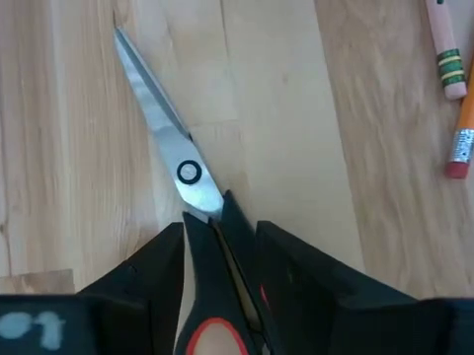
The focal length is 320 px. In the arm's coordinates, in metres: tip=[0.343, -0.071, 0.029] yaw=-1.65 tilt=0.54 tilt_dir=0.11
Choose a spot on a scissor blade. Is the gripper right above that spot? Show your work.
Scissor blade: at (198, 191)
Spot straight below the gripper: (225, 236)
Gap right in the picture ≈ -0.011 m
Gap up in the picture ≈ 0.019 m
Picture right, in the arm's axes = (cos(yaw), sin(yaw)) = (cos(-1.65), sin(-1.65)) = (-0.079, -0.997)
Picture up, in the arm's axes = (-sin(yaw), cos(yaw)) = (0.997, -0.079)
Move = gap right × picture right + gap up × picture up = -0.011 × (-0.079, -0.997) + 0.019 × (0.997, -0.079) = (0.020, 0.009) m
Goal = tip + move = (0.343, -0.071) + (0.020, 0.009) = (0.363, -0.062) m
Distance to move = √(0.020² + 0.009²) = 0.022 m
Lined up (within 0.02 m)? 0.022 ≥ 0.02, so no
